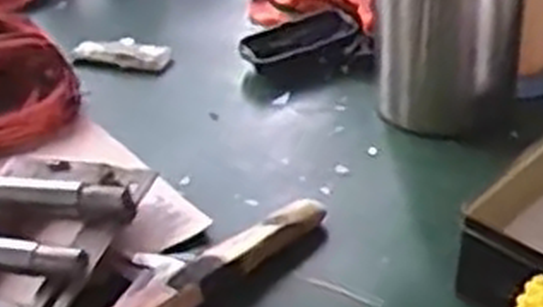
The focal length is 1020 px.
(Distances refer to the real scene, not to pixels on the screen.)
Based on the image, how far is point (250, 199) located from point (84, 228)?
13.6 cm

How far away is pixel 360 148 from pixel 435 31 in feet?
0.378

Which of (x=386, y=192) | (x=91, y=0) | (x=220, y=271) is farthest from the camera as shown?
(x=91, y=0)

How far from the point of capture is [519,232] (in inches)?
29.10

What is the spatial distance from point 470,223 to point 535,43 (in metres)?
0.328

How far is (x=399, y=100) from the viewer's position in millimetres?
898

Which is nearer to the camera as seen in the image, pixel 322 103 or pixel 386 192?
pixel 386 192

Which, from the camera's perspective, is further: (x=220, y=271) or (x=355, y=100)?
(x=355, y=100)

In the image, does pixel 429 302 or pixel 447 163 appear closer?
pixel 429 302

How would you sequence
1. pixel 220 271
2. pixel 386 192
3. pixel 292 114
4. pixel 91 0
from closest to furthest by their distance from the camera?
pixel 220 271 < pixel 386 192 < pixel 292 114 < pixel 91 0

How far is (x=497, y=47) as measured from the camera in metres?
0.861

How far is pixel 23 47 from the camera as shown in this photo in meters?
0.959

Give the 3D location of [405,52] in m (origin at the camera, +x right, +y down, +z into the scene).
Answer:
(0.112, -0.085, 0.872)

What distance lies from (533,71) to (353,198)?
0.241 meters

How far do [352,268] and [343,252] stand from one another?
0.019 metres

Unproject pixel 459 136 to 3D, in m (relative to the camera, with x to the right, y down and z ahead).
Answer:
(0.164, -0.014, 0.897)

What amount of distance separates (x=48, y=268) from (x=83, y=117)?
11.17 inches

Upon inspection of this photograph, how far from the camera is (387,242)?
0.786 metres

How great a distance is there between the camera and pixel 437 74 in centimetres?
87.2

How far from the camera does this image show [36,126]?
3.028 feet

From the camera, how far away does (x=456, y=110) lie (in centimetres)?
88.6

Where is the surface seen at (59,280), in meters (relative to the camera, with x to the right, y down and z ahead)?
(-0.145, 0.087, 0.692)

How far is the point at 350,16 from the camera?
1.036 meters
